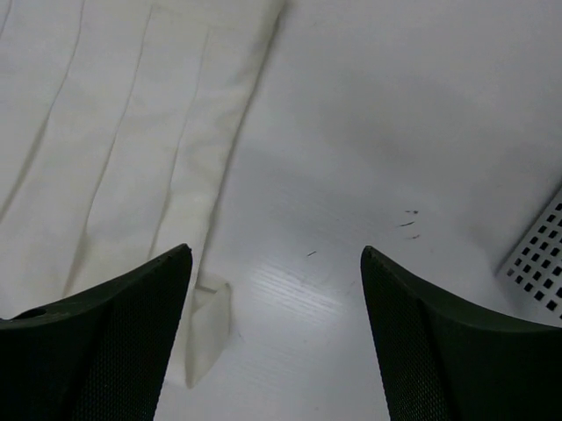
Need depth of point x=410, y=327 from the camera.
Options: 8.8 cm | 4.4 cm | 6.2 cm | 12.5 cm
8.8 cm
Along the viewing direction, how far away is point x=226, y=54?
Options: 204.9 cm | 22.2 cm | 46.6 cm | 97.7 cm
22.2 cm
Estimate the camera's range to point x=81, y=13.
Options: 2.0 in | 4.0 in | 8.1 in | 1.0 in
8.1 in
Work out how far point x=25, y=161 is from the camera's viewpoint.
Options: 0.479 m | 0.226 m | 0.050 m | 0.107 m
0.226 m
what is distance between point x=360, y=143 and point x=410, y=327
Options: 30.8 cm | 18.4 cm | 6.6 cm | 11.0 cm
18.4 cm
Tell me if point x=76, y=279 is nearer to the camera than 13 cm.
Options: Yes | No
No
